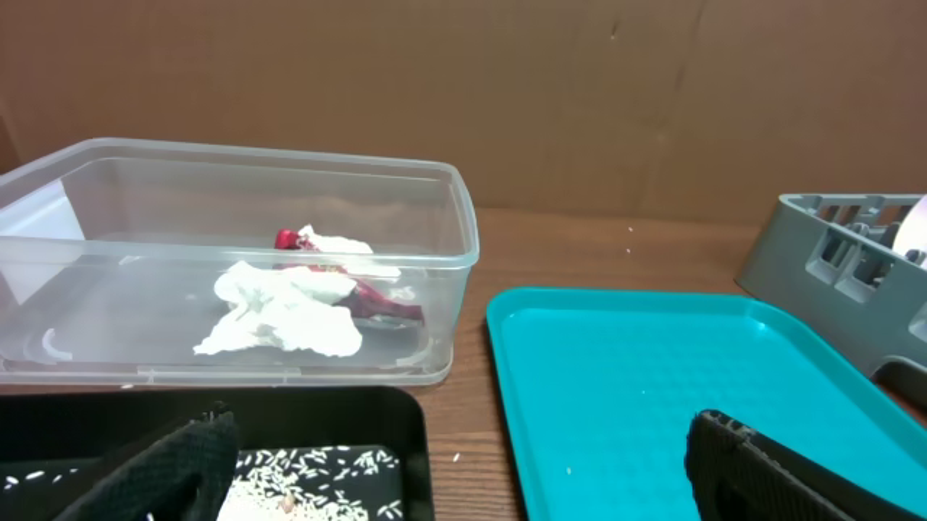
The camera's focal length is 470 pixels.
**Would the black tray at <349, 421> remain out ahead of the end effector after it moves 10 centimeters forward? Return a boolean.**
true

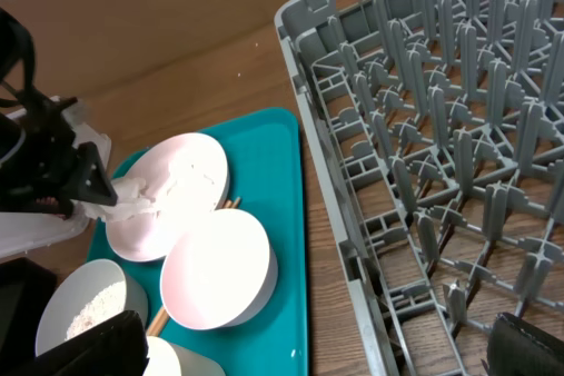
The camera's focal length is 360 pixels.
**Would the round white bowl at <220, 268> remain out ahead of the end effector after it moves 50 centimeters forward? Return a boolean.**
false

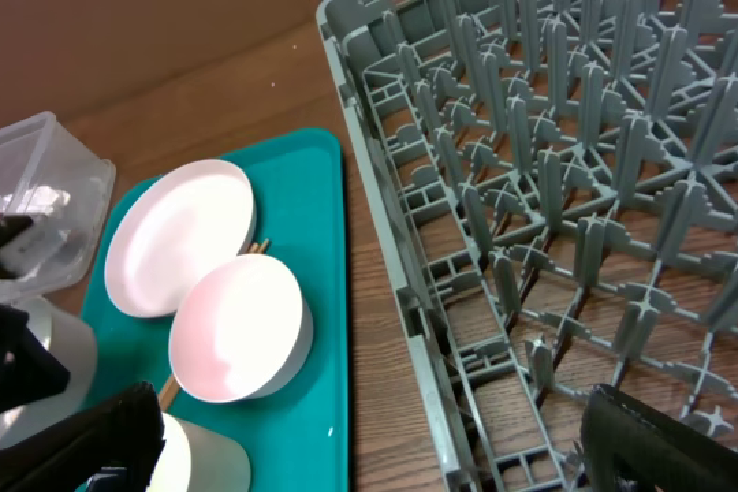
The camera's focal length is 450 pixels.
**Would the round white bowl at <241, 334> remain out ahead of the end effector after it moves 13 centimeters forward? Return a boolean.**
true

